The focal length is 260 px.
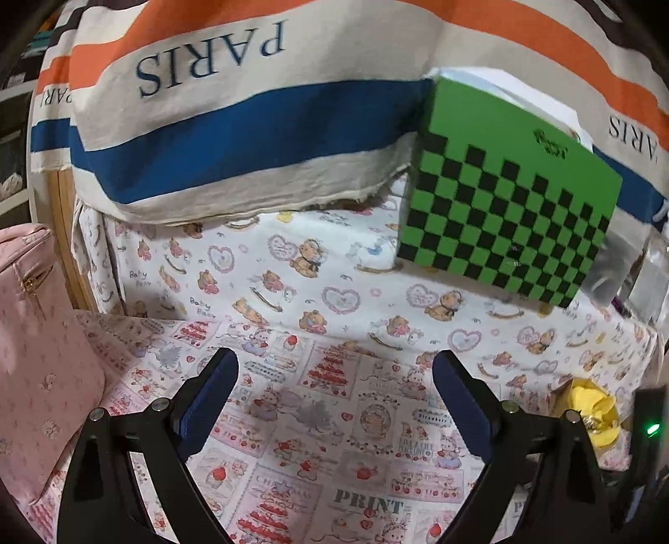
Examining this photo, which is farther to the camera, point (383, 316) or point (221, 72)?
point (383, 316)

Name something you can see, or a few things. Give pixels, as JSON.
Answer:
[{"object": "pink pouch", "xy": [37, 334]}, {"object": "yellow box", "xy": [593, 408]}]

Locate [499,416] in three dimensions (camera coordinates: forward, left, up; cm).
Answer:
(6.1, -5.4, -4.4)

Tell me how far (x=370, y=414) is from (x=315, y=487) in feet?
0.289

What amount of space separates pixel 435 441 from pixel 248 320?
241 mm

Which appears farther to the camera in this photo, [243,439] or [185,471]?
[243,439]

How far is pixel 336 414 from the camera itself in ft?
0.686

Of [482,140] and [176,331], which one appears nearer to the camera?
[482,140]

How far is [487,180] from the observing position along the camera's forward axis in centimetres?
13.4

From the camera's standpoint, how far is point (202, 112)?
151 mm

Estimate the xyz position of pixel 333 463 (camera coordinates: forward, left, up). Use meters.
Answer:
(0.164, 0.000, -0.144)

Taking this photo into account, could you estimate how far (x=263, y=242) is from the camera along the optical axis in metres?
0.229

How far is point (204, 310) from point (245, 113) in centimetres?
23.9

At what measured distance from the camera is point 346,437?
18.8 cm

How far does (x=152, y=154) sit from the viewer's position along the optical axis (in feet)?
0.528

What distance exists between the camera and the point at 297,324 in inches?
10.58

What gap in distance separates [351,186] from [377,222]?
41 millimetres

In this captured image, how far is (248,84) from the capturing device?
0.141 m
